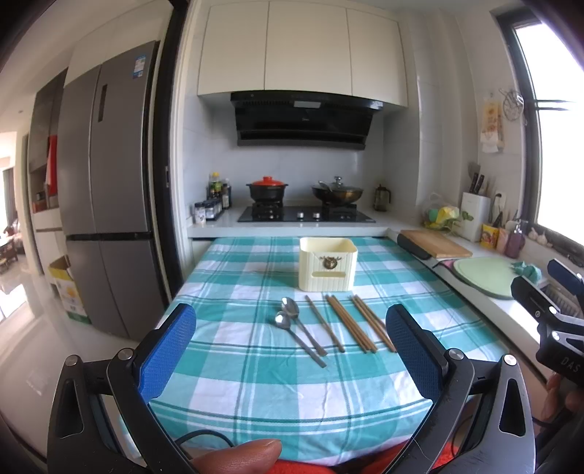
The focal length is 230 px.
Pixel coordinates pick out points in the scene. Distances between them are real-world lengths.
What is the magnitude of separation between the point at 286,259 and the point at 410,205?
895 millimetres

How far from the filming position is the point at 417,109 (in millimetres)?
1012

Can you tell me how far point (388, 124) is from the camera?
1.394m

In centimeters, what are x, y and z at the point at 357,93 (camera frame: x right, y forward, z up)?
(39.4, 106.6, 86.5)

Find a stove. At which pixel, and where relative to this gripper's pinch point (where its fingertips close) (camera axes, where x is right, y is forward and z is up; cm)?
(305,215), offset (8.7, 116.0, 18.3)

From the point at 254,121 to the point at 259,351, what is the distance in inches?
52.14

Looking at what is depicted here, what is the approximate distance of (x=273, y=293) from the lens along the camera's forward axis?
25.01 inches

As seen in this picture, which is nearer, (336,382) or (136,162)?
(336,382)

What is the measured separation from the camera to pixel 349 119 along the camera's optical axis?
129.7 cm

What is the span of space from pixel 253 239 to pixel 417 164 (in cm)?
102.6

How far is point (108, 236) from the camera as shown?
97.2 cm

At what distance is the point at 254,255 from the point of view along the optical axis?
89.9cm

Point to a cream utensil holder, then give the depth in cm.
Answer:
(327, 269), 62.0 cm

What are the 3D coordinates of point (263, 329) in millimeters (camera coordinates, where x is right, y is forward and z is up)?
(-61, 488, -201)

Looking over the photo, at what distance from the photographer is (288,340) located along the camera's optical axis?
45.4 cm

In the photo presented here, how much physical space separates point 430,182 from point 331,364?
1.227 meters

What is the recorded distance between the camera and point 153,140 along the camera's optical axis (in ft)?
2.720

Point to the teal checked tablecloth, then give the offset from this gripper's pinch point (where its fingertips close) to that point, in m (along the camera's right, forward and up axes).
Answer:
(234, 368), offset (-0.105, 0.236, -0.205)

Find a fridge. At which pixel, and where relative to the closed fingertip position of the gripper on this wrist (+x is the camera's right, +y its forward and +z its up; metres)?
(106, 190), offset (-0.994, 0.761, 0.312)

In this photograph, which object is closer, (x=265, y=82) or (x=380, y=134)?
(x=265, y=82)
